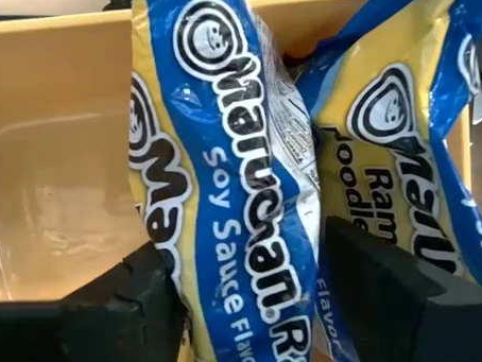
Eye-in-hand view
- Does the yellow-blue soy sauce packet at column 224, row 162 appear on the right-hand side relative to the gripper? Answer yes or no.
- no
